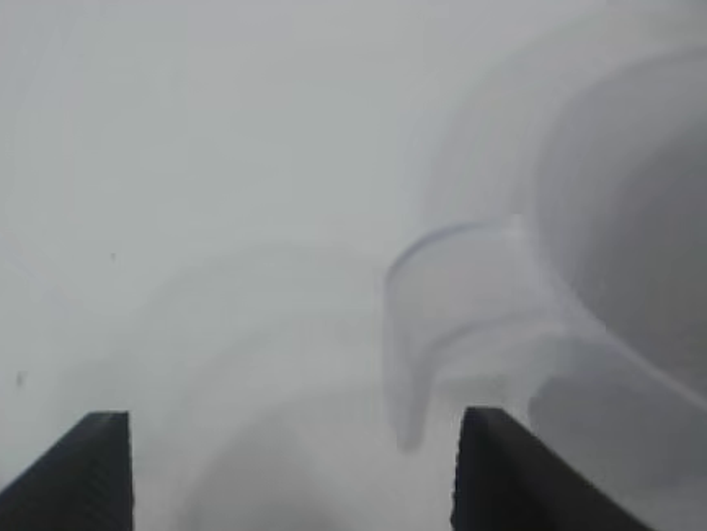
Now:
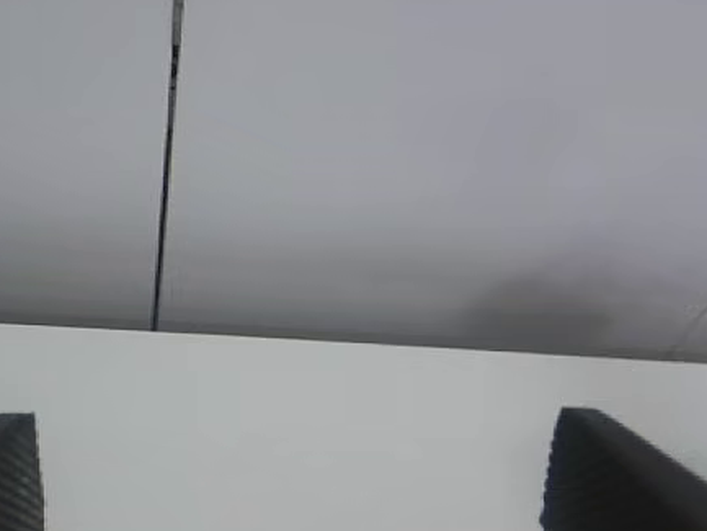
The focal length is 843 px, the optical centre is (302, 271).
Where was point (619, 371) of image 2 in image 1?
out of view
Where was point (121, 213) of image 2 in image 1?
out of view
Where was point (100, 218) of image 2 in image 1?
out of view
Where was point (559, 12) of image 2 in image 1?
out of view
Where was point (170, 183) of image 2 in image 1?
out of view
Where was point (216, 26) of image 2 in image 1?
out of view
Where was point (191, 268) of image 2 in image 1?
out of view
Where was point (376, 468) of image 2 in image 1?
out of view
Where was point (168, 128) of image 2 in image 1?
out of view
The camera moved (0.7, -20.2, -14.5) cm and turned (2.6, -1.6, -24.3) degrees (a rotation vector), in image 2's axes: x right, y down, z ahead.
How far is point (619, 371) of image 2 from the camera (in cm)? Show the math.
In image 1: out of view, so can't triangulate
Estimated depth ≈ 57.8 cm
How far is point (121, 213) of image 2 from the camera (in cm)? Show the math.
In image 1: out of view, so can't triangulate
Estimated depth ≈ 53.4 cm
